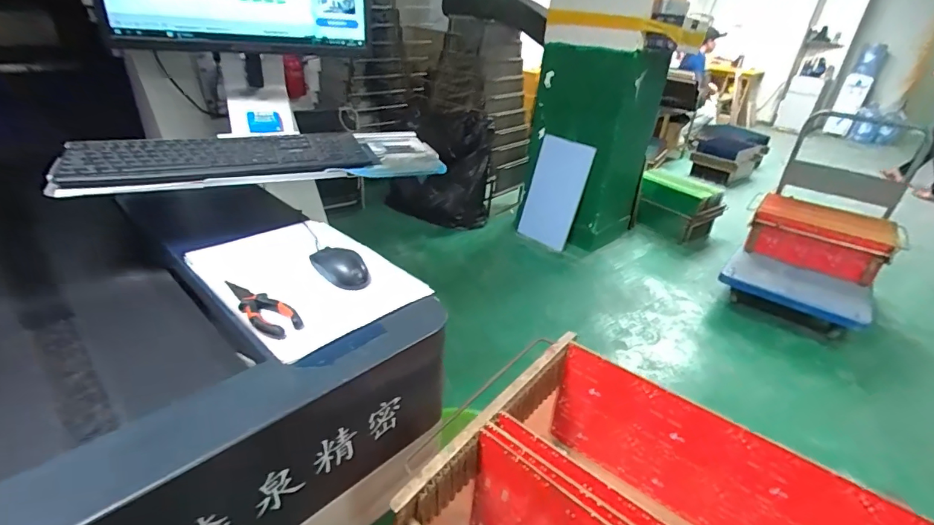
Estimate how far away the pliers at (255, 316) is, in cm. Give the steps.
Edge pixels: (225, 284), (302, 321)
Actual span across the line of sight: about 11.1 cm
Apparent span = sqrt((302 - 225)^2 + (321 - 284)^2) = 85 px
Focal length: about 450 px
Depth = focal length * actual span / apparent span = 450 * 11.1 / 85 = 58.8 cm
